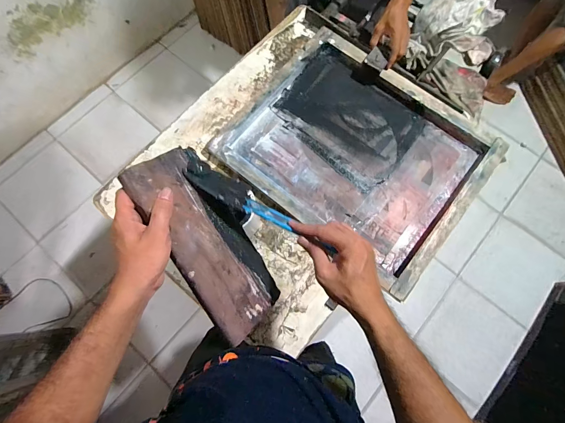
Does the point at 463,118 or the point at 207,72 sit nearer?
the point at 463,118

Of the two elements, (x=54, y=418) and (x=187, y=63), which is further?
(x=187, y=63)

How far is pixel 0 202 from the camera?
1523mm

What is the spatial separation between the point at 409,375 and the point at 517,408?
50.49 inches

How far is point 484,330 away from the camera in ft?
4.431

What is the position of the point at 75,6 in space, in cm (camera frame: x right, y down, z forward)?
(-96.0, -95.6, 140.1)

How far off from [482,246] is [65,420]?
5.387 ft

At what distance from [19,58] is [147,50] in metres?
0.627

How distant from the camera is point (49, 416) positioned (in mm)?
289

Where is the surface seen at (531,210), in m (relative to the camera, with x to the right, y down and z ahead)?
(1.245, -0.004, 1.507)

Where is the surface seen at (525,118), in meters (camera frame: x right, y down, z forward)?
(1.308, -0.503, 1.625)

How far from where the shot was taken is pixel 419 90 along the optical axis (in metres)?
0.765

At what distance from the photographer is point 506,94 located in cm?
167.0

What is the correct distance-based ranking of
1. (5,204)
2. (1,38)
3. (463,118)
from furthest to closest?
1. (5,204)
2. (1,38)
3. (463,118)

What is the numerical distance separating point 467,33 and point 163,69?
1.575 meters

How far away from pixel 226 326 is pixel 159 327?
113.3cm

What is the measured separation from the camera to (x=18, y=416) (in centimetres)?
28.5

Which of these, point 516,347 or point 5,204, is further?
point 5,204

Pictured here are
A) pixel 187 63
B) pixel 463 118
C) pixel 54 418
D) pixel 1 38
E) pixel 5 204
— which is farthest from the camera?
pixel 187 63

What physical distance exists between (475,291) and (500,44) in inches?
63.90

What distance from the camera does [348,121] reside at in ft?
2.580

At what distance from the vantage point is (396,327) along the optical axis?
0.353 meters

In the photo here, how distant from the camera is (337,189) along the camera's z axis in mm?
734
